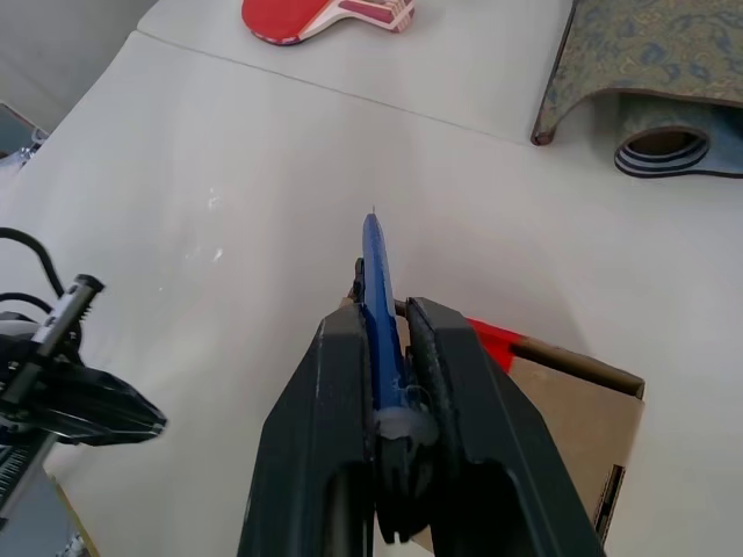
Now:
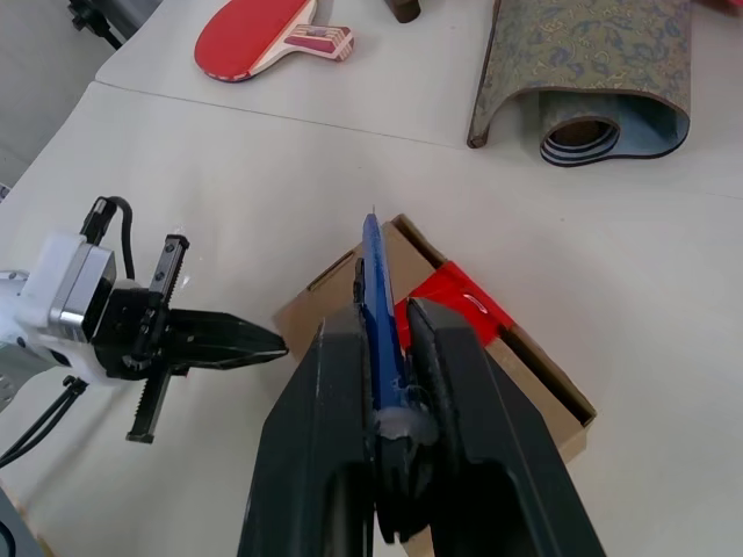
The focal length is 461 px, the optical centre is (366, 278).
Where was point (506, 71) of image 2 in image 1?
[587, 65]
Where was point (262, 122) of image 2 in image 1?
[309, 92]
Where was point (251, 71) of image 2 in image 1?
[301, 35]
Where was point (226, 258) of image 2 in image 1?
[263, 236]
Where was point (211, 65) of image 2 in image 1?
[259, 24]
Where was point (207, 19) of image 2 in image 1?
out of view
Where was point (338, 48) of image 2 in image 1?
[397, 18]
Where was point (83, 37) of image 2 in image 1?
out of view
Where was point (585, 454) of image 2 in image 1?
[631, 494]
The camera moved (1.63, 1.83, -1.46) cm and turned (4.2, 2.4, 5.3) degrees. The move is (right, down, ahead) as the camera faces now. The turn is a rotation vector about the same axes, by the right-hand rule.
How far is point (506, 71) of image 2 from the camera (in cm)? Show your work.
In image 1: (587, 65)
Lens distortion: small
Corrected for the turn = (587, 65) rotated by (-4.2, -2.4, -5.3) degrees = (539, 91)
Parallax in x = 539 - 506 = 33 px
Pixels from centre = 539 - 366 = 173 px
Depth = (focal length * move right - pixels from centre * move ahead) / parallax = (461 * 1.63 - 173 * (-1.46)) / 33 = (751.43 - (-252.58)) / 33 = 1004.01 / 33 = 30.4 cm
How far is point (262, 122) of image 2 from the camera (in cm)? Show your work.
In image 1: (309, 92)
Lens distortion: small
Corrected for the turn = (309, 92) rotated by (-4.2, -2.4, -5.3) degrees = (276, 136)
Parallax in x = 276 - 262 = 14 px
Pixels from centre = 276 - 366 = -90 px
Depth = (focal length * move right - pixels from centre * move ahead) / parallax = (461 * 1.63 - (-90) * (-1.46)) / 14 = (751.43 - 131.4) / 14 = 620.03 / 14 = 44.3 cm
